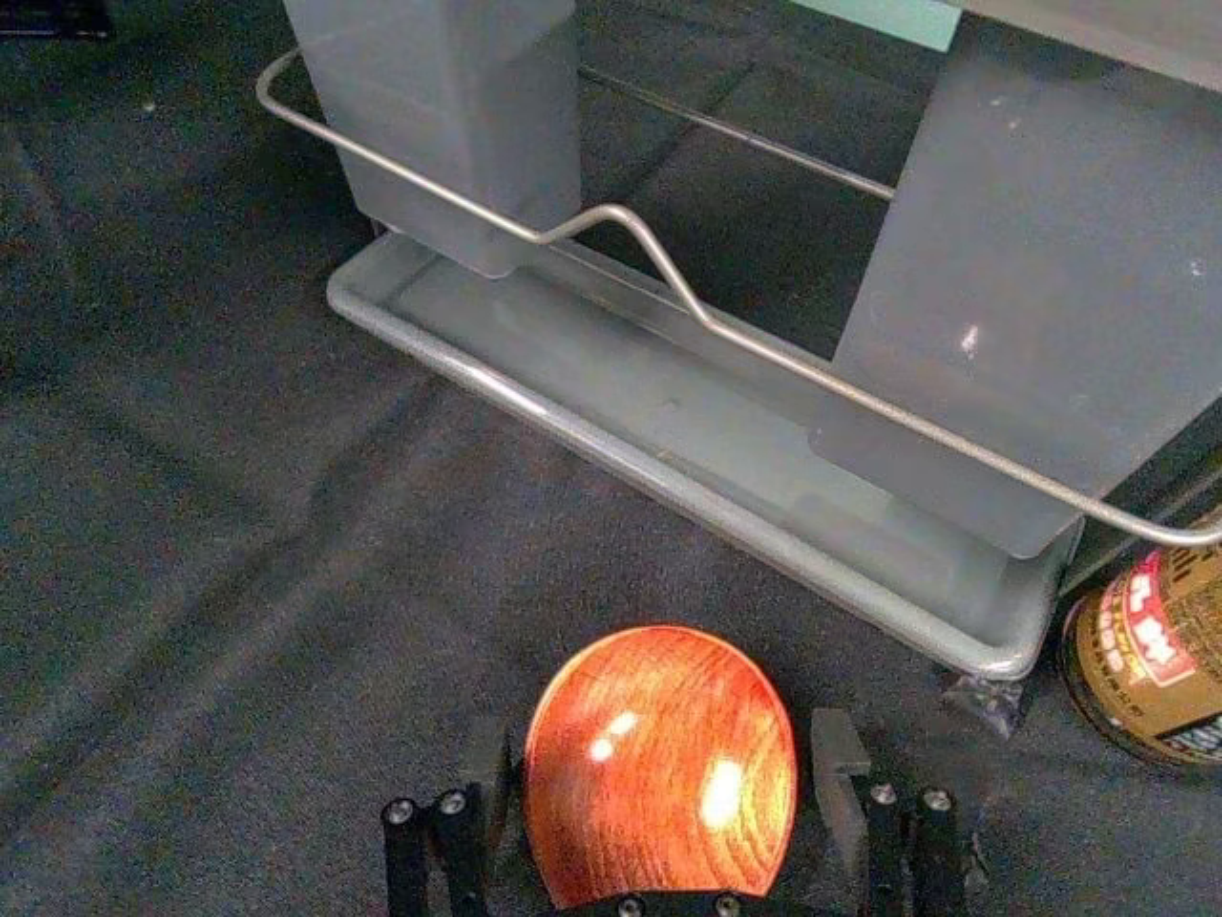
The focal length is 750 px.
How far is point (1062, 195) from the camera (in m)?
0.108
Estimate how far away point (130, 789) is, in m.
0.183
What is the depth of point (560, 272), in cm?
26.3
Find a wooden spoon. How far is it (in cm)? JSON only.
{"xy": [631, 824], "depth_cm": 16.1}
